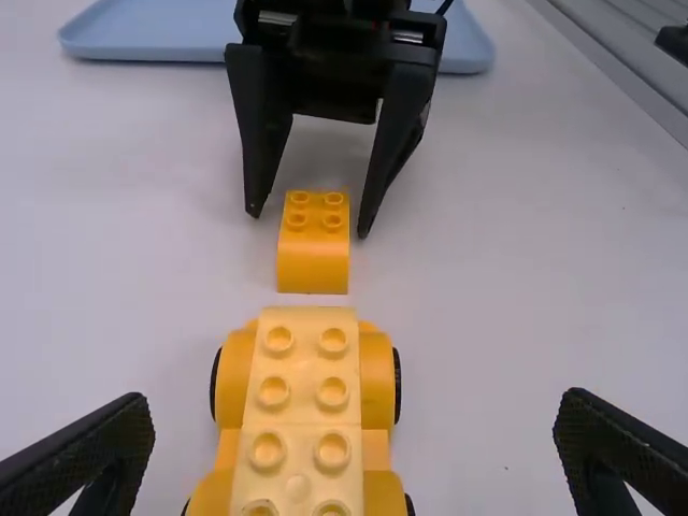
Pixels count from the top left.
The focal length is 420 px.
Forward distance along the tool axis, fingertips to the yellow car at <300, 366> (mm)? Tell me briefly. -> Roughly 28mm ahead of the tips.
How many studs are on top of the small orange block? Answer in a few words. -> Four studs
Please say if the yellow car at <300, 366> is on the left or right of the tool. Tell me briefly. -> The yellow car at <300, 366>? left.
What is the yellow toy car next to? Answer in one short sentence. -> The yellow toy car is next to a small orange block.
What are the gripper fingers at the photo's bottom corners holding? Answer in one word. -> Nothing
